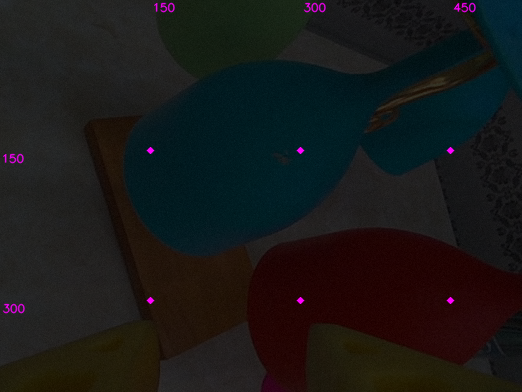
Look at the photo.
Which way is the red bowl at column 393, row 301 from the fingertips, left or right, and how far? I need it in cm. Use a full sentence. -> The lateral offset of the red bowl at column 393, row 301 from the gripper fingertips is 6.5 cm right.
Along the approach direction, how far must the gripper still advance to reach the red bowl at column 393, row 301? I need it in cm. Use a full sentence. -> The forward distance from the fingertips along the tool axis to the red bowl at column 393, row 301 is 7.9 cm.
